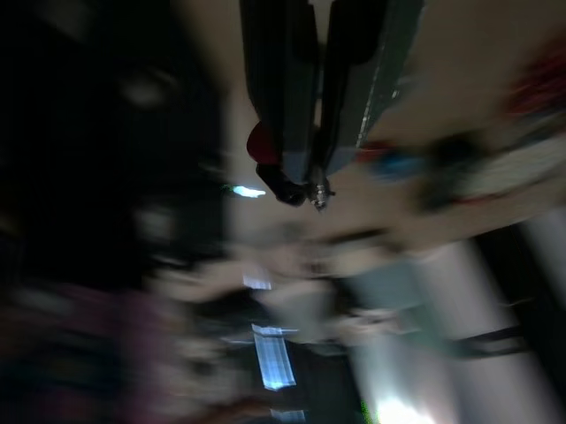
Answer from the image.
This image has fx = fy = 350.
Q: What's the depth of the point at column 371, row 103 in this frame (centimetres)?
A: 7.3 centimetres
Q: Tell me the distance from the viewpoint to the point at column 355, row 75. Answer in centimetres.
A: 6.8 centimetres
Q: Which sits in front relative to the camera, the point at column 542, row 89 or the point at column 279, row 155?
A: The point at column 279, row 155
